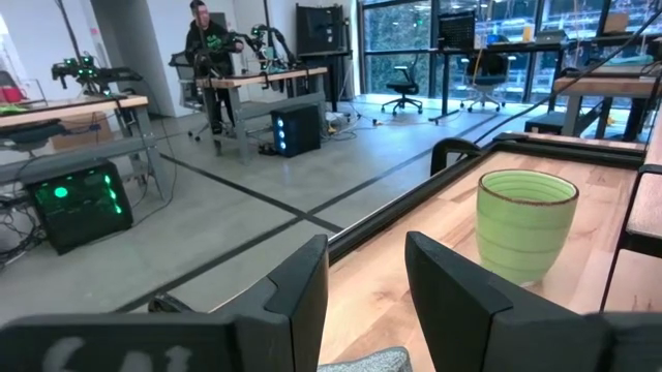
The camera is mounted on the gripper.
The horizontal offset in the image from the tool tip to the green mug is 163 mm right.
In camera coordinates, the green mug has a depth of 304 mm.
